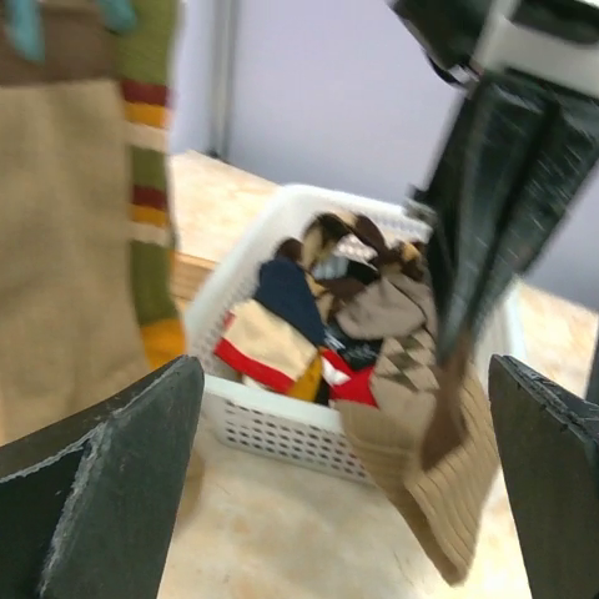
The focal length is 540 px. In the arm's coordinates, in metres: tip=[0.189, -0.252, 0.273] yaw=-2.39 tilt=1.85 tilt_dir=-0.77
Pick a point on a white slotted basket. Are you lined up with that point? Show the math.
White slotted basket: at (288, 418)
Where the gripper would land if lowered straight down: below the picture
Gap right in the picture ≈ -0.009 m
Gap up in the picture ≈ 0.128 m
Picture right, in the arm's axes = (cos(yaw), sin(yaw)) = (cos(-2.39), sin(-2.39)) = (-0.731, -0.683)
Picture up, in the arm's axes = (-sin(yaw), cos(yaw)) = (0.683, -0.731)
Move = gap right × picture right + gap up × picture up = -0.009 × (-0.731, -0.683) + 0.128 × (0.683, -0.731) = (0.094, -0.087) m
Goal = tip + move = (0.189, -0.252) + (0.094, -0.087) = (0.283, -0.339) m
Length of the move = √(0.094² + (-0.087)²) = 0.128 m
Lined up (within 0.02 m)? 0.128 ≥ 0.02, so no
